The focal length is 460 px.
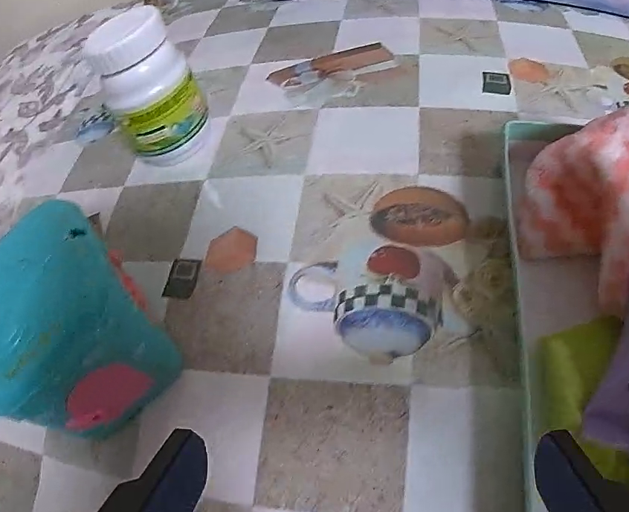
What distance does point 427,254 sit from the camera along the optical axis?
0.23 m

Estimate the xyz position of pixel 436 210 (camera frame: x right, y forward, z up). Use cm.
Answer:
(6.7, 24.5, 2.6)

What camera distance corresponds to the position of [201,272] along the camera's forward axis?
0.831 feet

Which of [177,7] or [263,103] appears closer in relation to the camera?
[263,103]

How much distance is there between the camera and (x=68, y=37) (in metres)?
0.51

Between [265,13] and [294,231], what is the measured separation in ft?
0.90

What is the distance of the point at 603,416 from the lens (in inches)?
5.62

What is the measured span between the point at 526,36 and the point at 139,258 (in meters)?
0.34

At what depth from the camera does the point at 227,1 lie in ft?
1.44

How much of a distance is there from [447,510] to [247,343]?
0.12 metres

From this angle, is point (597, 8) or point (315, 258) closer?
point (315, 258)

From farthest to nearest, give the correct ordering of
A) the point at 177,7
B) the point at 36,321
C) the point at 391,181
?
the point at 177,7 > the point at 391,181 > the point at 36,321

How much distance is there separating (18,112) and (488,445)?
0.55m

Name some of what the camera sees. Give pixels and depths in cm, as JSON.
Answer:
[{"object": "teal-rimmed tray", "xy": [526, 366], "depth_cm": 16.8}, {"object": "white pill bottle", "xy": [151, 87], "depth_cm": 25.2}]

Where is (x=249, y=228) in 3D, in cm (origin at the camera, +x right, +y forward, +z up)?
(-3.8, 26.2, 1.6)

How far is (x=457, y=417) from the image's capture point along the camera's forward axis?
186 mm

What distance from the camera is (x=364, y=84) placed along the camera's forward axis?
313 millimetres

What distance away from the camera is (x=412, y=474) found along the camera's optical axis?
0.18 meters
